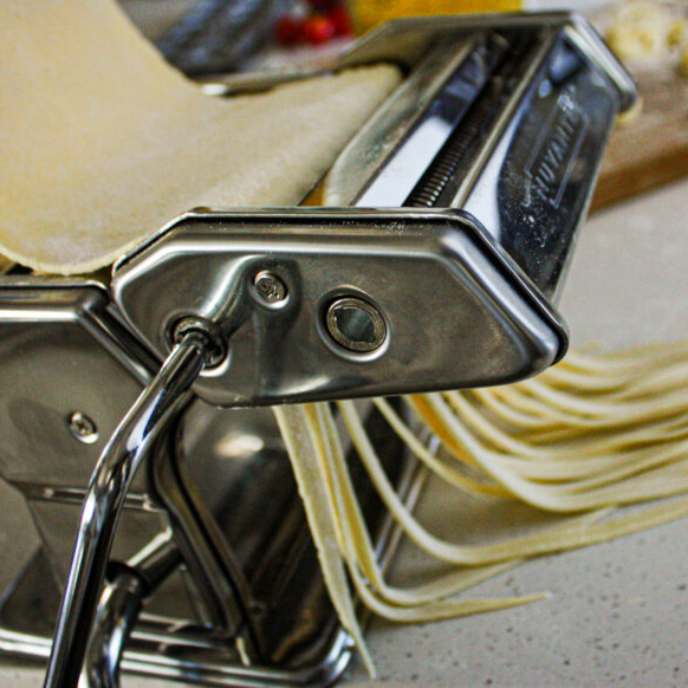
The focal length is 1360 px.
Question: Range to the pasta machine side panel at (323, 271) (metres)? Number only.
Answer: 0.395

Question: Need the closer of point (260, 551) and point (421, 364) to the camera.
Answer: point (421, 364)

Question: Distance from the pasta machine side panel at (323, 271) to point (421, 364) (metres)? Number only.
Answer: 0.040

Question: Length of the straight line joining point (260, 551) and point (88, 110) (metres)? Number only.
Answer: 0.171

